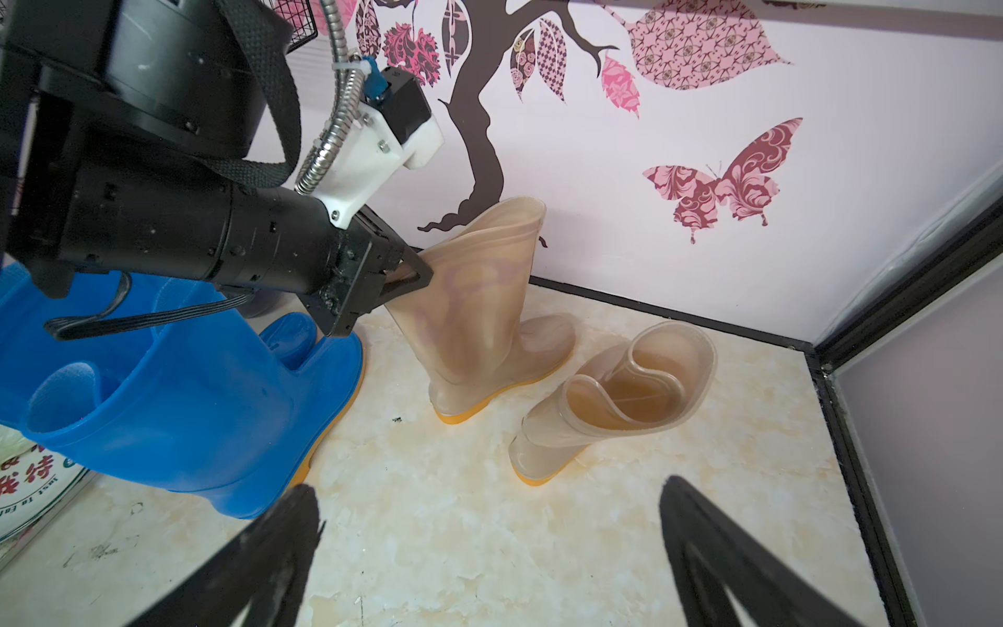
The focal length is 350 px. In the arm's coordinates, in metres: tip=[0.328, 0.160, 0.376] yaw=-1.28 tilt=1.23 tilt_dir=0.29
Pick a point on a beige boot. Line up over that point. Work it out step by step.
Beige boot: at (635, 390)
Going straight down, the gripper lands at: (485, 622)
Gap right in the picture ≈ 0.108 m
Gap up in the picture ≈ 0.106 m
Picture right, in the arm's axes = (cos(yaw), sin(yaw)) = (cos(-1.28), sin(-1.28)) = (0.287, -0.958)
Picture up, in the arm's axes = (-sin(yaw), cos(yaw)) = (0.958, 0.287)
Move = gap right × picture right + gap up × picture up = 0.108 × (0.287, -0.958) + 0.106 × (0.958, 0.287) = (0.133, -0.073) m
Goal = tip + move = (0.328, 0.160) + (0.133, -0.073) = (0.461, 0.087) m
Distance to move = √(0.133² + (-0.073)²) = 0.152 m
Lined up already (within 0.02 m)? 0.152 ≥ 0.02, so no
